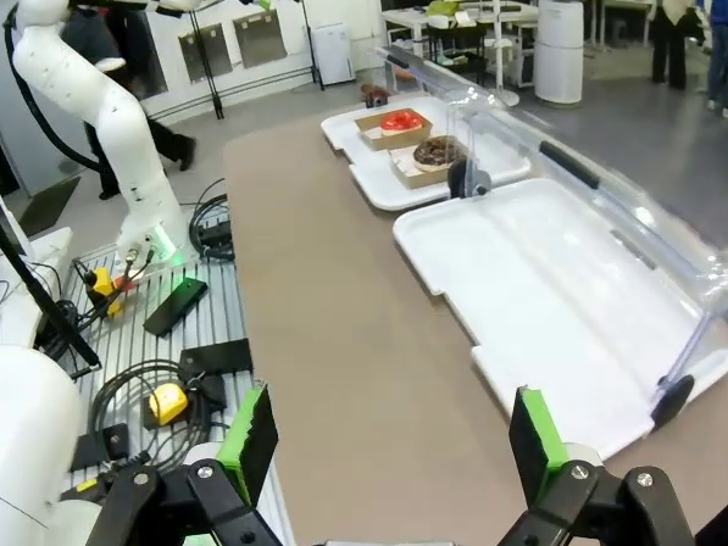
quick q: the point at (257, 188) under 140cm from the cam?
yes
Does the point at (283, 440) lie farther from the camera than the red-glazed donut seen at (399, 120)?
no
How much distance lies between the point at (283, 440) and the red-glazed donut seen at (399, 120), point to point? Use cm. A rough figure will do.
74cm
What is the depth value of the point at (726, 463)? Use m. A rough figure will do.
0.33m
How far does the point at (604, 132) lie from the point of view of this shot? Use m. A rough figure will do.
2.65m
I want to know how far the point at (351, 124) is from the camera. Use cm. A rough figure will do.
102cm
